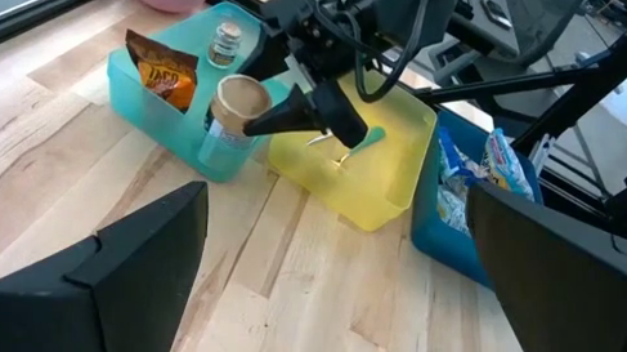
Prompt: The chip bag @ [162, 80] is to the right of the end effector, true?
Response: nope

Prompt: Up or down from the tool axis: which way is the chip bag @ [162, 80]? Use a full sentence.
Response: For pointing at the chip bag @ [162, 80], the required vertical shift in the gripper's own frame is down.

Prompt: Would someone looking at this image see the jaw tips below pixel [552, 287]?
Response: Nope.

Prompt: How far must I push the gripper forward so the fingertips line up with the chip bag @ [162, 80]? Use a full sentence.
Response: The approach-axis offset between the TCP and the chip bag @ [162, 80] is 0.34 meters.

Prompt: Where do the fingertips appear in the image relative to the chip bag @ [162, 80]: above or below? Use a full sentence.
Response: In the image, the fingertips are below the chip bag @ [162, 80].

